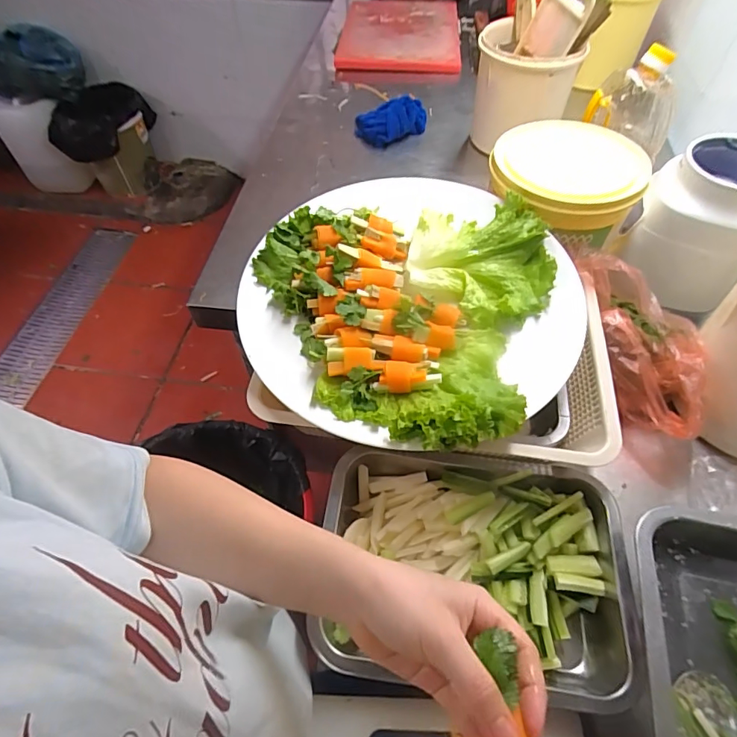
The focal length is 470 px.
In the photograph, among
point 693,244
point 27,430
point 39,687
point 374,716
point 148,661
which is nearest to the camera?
point 39,687

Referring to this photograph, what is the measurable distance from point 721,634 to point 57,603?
455 millimetres

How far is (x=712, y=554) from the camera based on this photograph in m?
0.400

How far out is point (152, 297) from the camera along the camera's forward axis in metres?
1.817

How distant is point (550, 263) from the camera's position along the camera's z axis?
48.4cm

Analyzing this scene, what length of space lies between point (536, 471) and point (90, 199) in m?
2.380

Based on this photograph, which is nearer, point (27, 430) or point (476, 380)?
point (27, 430)

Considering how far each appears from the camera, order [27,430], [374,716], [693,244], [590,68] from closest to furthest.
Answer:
[27,430] < [374,716] < [693,244] < [590,68]

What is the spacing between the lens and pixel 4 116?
191.8 centimetres

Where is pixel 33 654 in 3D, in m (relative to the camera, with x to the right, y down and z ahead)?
(-0.118, 0.101, 0.165)

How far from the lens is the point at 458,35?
1.366 metres

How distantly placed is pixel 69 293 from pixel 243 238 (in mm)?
1537

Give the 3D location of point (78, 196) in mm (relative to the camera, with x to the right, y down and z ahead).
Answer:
(-1316, -781, 2118)

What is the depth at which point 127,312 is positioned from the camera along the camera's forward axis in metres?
1.825

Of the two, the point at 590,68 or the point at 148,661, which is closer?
the point at 148,661

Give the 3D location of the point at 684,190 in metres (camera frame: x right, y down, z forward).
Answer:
(0.397, -0.223, 0.586)

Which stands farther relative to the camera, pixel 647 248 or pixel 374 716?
pixel 647 248

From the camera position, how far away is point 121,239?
203.6cm

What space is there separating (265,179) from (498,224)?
553 millimetres

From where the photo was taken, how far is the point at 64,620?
17.4 cm

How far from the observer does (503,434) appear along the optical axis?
1.294ft

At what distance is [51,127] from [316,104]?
4.596 ft

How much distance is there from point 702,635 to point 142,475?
444mm
